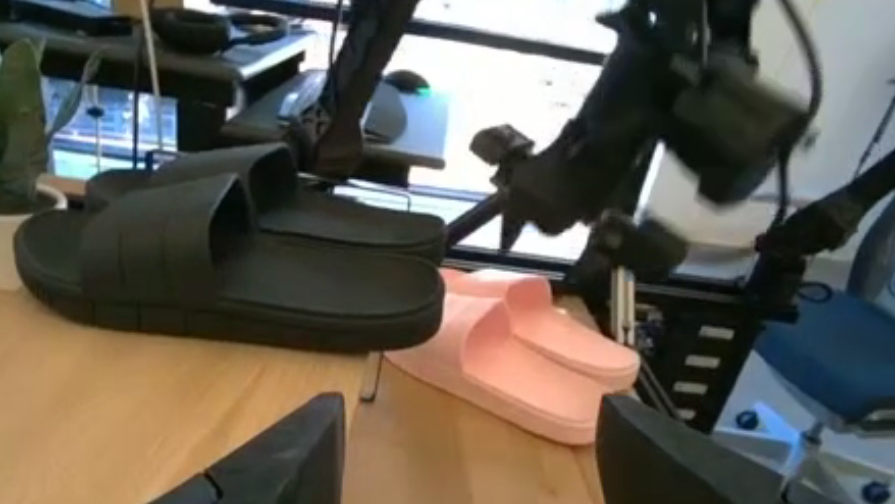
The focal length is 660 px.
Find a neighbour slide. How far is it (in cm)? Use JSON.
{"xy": [567, 343], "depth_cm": 64.5}
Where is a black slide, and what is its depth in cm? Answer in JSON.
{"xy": [300, 213], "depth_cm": 44.0}
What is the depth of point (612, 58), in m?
0.449
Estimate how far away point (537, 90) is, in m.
3.510
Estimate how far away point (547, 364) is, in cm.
62.9
